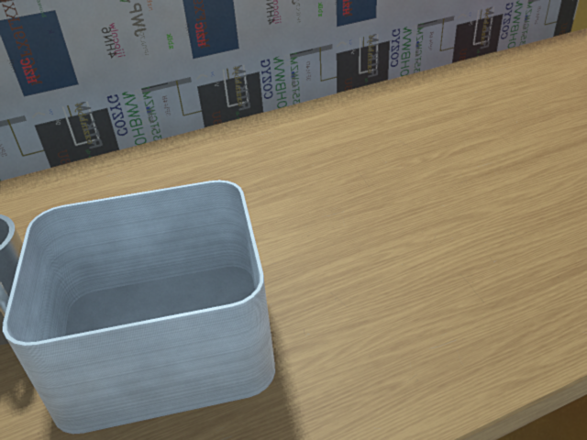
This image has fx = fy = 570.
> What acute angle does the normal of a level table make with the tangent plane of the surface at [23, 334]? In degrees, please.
About 0°.
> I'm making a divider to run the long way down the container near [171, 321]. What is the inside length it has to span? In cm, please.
About 17.5 cm.
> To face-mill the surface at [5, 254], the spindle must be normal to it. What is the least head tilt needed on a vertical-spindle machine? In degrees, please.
About 90°.
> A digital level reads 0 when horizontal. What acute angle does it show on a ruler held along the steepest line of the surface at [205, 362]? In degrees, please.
About 90°.
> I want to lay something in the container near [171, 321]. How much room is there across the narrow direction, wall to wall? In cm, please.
About 15.1 cm.
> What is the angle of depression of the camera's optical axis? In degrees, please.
About 38°.
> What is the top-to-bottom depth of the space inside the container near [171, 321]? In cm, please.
About 10.3 cm.
